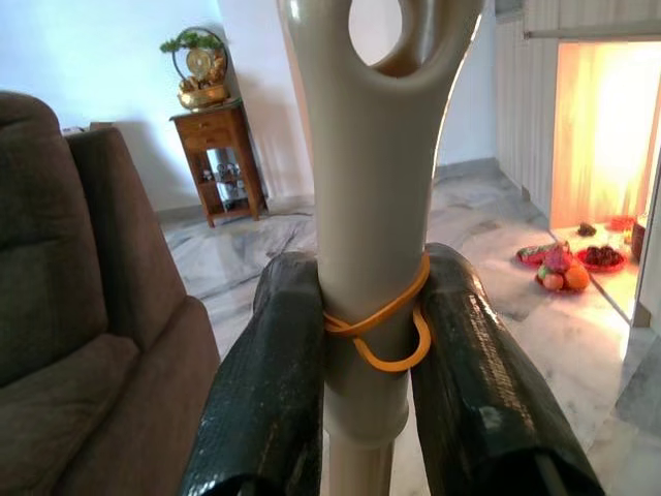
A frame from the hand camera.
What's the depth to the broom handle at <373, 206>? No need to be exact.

Around 66 millimeters.

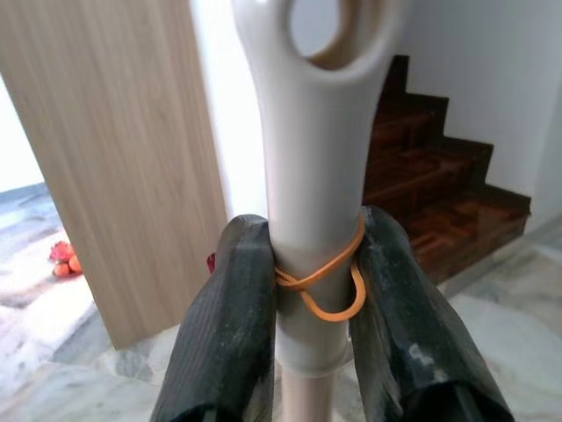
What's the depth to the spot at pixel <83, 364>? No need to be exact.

Around 1085 millimeters.

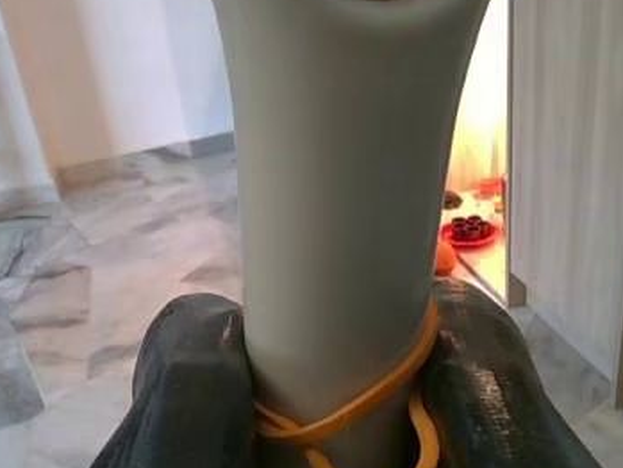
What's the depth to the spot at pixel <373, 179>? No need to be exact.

Around 65 millimeters.

